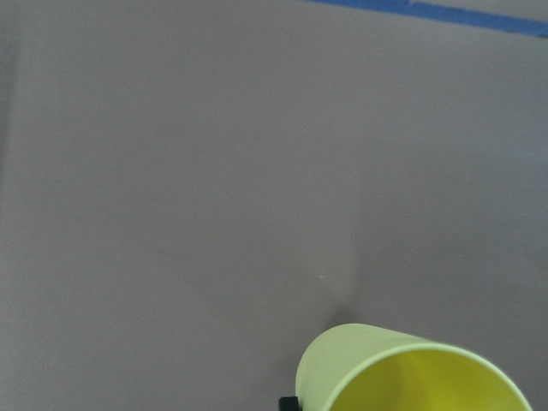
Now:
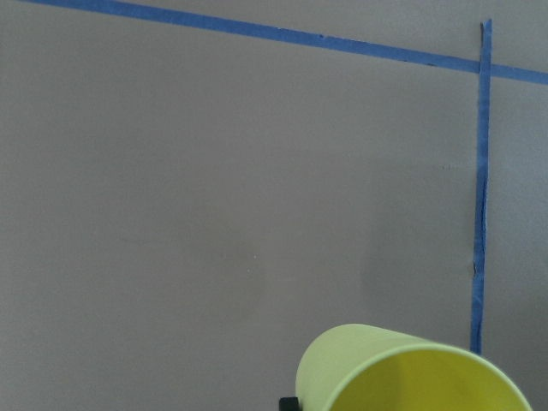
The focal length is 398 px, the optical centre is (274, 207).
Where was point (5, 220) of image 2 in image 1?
[33, 218]
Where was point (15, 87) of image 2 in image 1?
[50, 53]
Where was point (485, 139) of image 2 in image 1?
out of view
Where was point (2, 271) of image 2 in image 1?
[28, 283]
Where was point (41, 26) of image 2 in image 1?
out of view
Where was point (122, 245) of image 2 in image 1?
[175, 253]
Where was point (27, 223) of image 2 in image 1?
[60, 223]
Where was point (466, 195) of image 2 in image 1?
out of view
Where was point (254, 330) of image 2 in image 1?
hidden
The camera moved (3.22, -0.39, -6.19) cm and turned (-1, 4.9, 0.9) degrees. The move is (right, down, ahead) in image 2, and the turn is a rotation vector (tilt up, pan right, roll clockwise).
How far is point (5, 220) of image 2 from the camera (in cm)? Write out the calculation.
Same point in image 1: (33, 218)
Lens distortion: small
Corrected for the turn = (33, 218) rotated by (1, -4.9, -0.9) degrees = (-16, 216)
Disparity in x = -16 - 5 = -21 px
Pixels from centre = -16 - 274 = -290 px
Depth = (focal length · move right - pixels from centre · move ahead) / disparity = (398 · 3.22 - (-290) · (-6.19)) / (-21) = (1281.56 - 1795.1) / (-21) = -513.54 / (-21) = 24.5 cm
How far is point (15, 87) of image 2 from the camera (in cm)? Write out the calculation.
Same point in image 1: (50, 53)
Lens distortion: small
Corrected for the turn = (50, 53) rotated by (1, -4.9, -0.9) degrees = (-2, 40)
Disparity in y = 40 - 87 = -47 px
Pixels from centre = 40 - 207 = -167 px
Depth = (focal length · move down - pixels from centre · move ahead) / disparity = (398 · (-0.39) - (-167) · (-6.19)) / (-47) = (-155.22 - 1033.73) / (-47) = -1188.95 / (-47) = 25.3 cm
